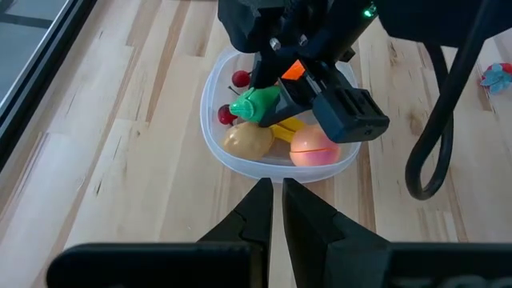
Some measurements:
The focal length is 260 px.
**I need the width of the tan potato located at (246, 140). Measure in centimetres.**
approx. 4.9 cm

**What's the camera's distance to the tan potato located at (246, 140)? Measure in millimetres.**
approx. 268 mm

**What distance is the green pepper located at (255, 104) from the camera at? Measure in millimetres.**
approx. 252 mm

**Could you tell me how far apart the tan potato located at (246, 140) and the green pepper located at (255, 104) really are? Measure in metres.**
approx. 0.039 m

